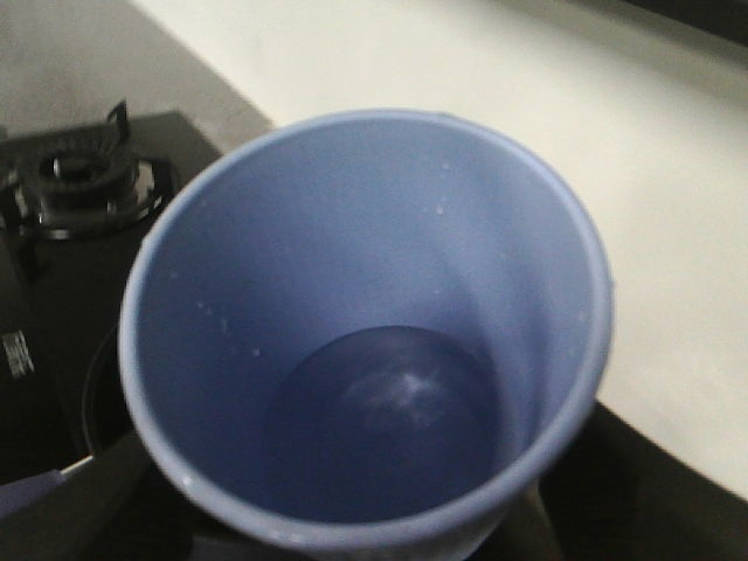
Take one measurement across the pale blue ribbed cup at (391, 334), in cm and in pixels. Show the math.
Physical size ~ 7.4 cm
Edges: (119, 332), (610, 337)
Size in the image = sqrt((610 - 119)**2 + (337 - 332)**2) = 491 px
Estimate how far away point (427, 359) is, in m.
0.155
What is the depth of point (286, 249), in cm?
13.2
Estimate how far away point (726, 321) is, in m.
0.368
